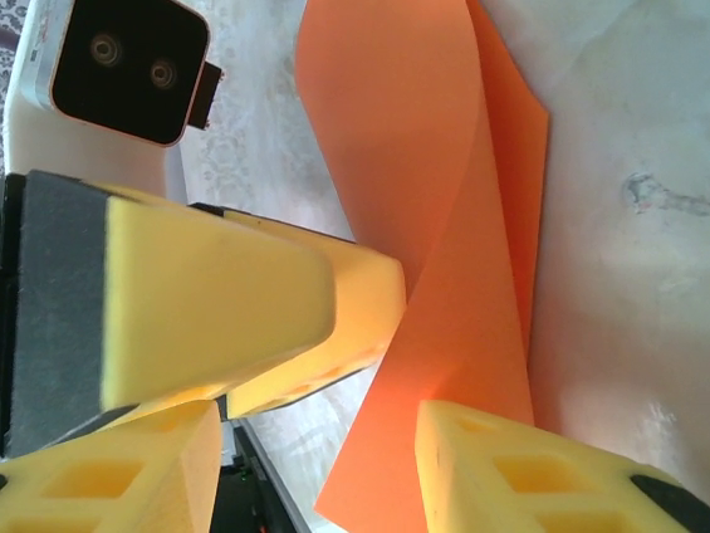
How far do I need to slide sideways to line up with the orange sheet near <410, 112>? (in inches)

It's 1.0 in to the right.

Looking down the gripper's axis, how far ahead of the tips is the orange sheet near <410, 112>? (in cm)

I'd say 6.9 cm.

